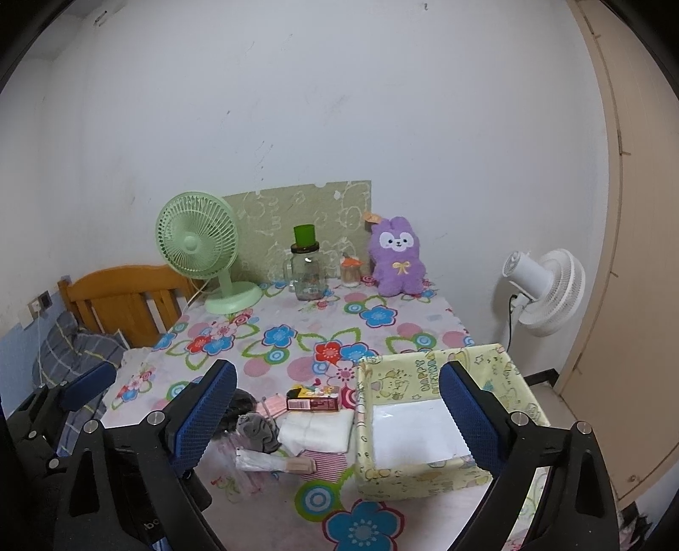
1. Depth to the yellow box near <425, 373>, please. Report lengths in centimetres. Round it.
31 cm
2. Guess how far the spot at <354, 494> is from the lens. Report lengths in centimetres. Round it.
23 cm
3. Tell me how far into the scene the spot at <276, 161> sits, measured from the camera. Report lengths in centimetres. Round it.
65 cm
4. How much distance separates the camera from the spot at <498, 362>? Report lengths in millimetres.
284 mm
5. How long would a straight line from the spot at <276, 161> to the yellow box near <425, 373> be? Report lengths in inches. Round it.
25 in
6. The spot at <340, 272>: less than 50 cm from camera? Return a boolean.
false
